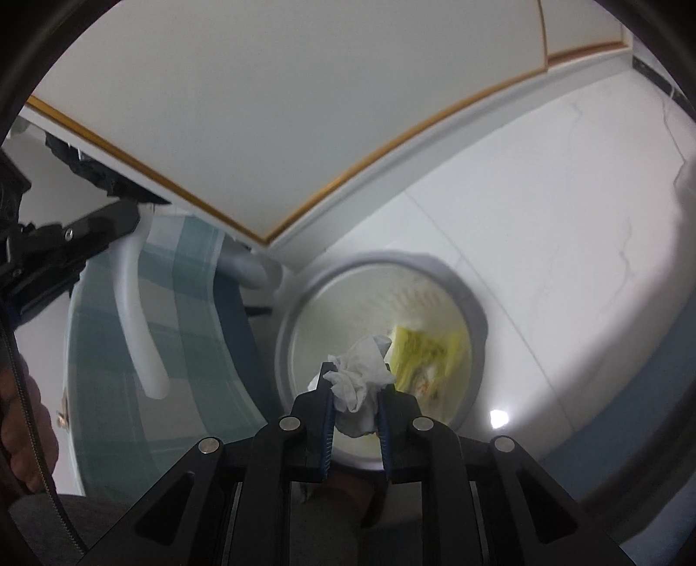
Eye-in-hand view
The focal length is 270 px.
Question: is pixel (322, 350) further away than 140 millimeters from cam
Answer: Yes.

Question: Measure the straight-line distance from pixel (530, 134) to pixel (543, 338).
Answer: 45.9 centimeters.

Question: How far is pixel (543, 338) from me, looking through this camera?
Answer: 35.3 centimeters.

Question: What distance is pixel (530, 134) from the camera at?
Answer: 42.6 centimeters.

